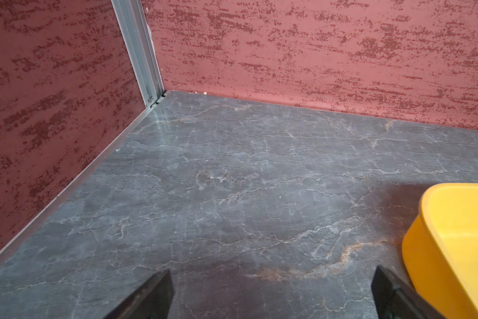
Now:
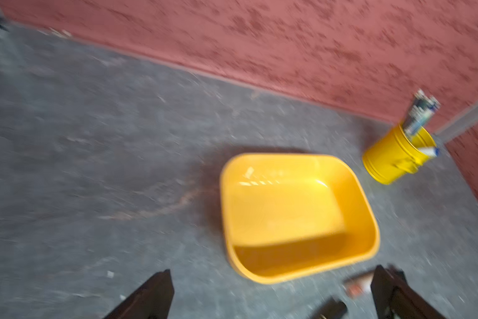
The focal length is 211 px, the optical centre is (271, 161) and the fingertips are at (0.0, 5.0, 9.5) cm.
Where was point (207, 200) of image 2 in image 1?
[378, 259]
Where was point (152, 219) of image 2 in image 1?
[309, 285]
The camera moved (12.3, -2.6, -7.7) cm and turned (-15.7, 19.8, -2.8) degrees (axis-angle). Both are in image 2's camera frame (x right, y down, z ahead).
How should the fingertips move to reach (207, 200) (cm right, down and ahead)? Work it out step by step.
Match in image 1: (378, 259)
Lens distortion: small
With the camera's turn undone = (378, 259) rotated by (15.7, -19.8, 2.8) degrees = (290, 192)
Parallax in x = 290 - 207 = 83 px
Pixels from centre = 290 - 271 = 19 px
Depth = (focal length * move right - pixels from centre * move ahead) / parallax = (211 * 12.3 - 19 * (-7.7)) / 83 = (2595.3 - (-146.3)) / 83 = 2741.6 / 83 = 33.0 cm
Right of the camera: about -10.1 cm
Down from the camera: about 5.7 cm
From the fingertips = (right, down, depth) - fingertips = (-10.1, 5.7, 33.0) - (0.0, 5.0, 9.5) = (-10.1, 0.7, 23.5) cm
If I closed now, would that point be between the fingertips? no
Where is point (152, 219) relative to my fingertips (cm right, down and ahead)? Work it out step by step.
Match in image 1: (309, 285)
Lens distortion: small
With the camera's turn undone = (309, 285) rotated by (15.7, -19.8, 2.8) degrees = (231, 216)
Parallax in x = 231 - 152 = 79 px
Pixels from centre = 231 - 271 = -40 px
Depth = (focal length * move right - pixels from centre * move ahead) / parallax = (211 * 12.3 - (-40) * (-7.7)) / 79 = (2595.3 - 308) / 79 = 2287.3 / 79 = 29.0 cm
Right of the camera: about -16.5 cm
Down from the camera: about 7.5 cm
From the fingertips = (right, down, depth) - fingertips = (-16.5, 7.5, 29.0) - (0.0, 5.0, 9.5) = (-16.5, 2.5, 19.5) cm
If I closed now, would that point be between the fingertips? no
